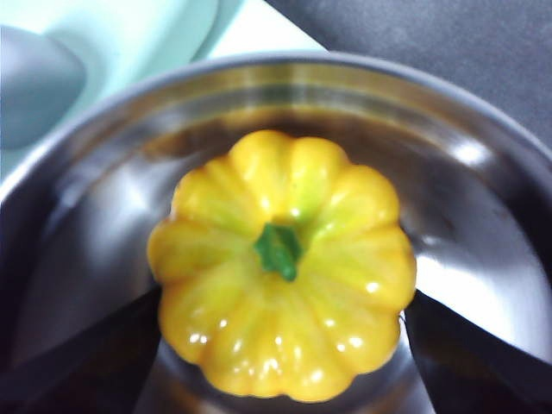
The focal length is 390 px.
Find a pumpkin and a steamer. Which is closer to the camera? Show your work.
Pumpkin: pixel (280, 268), depth ≈ 9.1 cm
Steamer: pixel (483, 260), depth ≈ 14.8 cm
Depths: 9.1 < 14.8
Closer: pumpkin
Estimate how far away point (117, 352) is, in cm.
9.3
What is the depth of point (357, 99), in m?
0.127
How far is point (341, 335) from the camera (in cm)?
9.0
